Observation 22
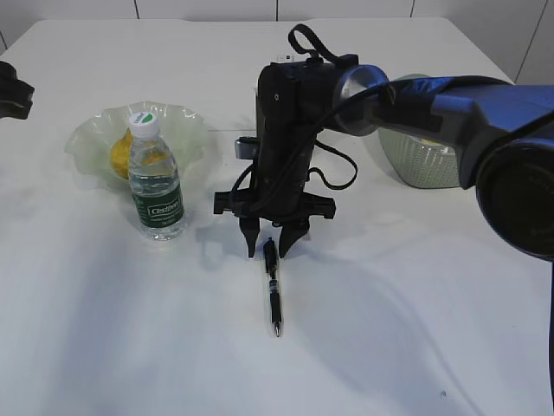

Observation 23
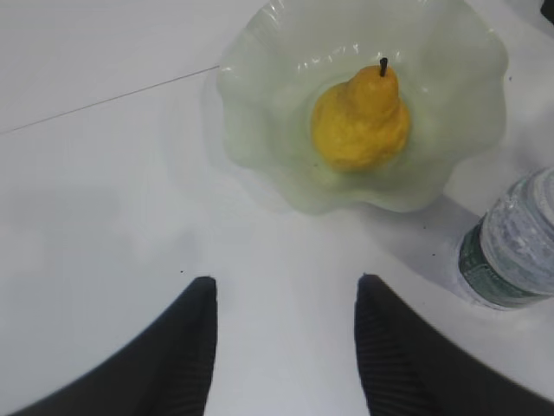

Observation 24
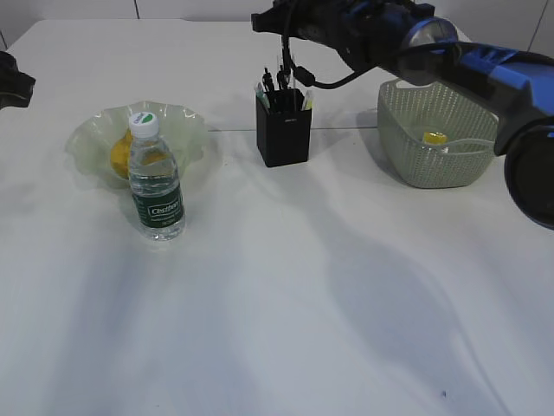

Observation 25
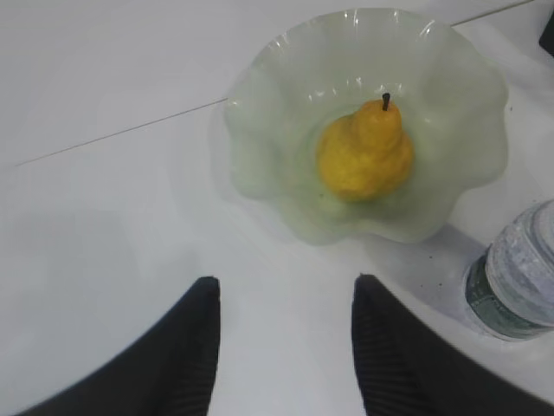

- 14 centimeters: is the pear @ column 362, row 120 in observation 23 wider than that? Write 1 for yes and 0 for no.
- 0
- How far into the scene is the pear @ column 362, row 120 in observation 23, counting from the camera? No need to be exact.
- Around 30 centimeters.
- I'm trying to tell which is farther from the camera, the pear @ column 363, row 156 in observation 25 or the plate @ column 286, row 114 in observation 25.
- I'd go with the plate.
